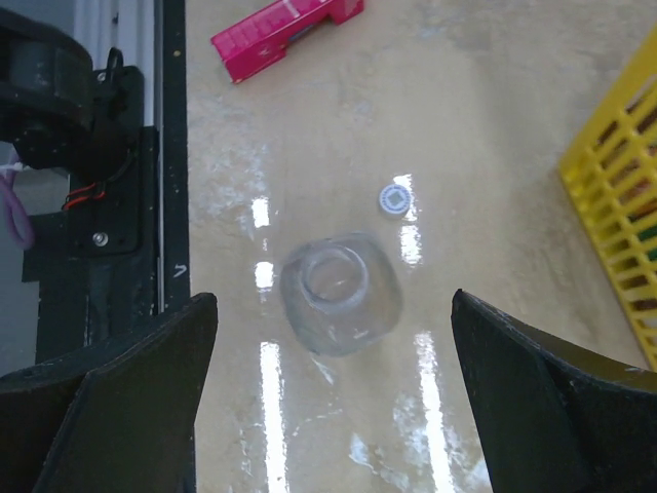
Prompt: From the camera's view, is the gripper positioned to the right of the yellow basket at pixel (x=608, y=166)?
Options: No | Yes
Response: No

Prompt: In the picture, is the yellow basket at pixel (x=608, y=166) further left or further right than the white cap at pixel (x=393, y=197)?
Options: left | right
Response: right

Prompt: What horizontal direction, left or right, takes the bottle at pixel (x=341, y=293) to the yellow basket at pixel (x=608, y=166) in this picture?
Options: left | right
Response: right

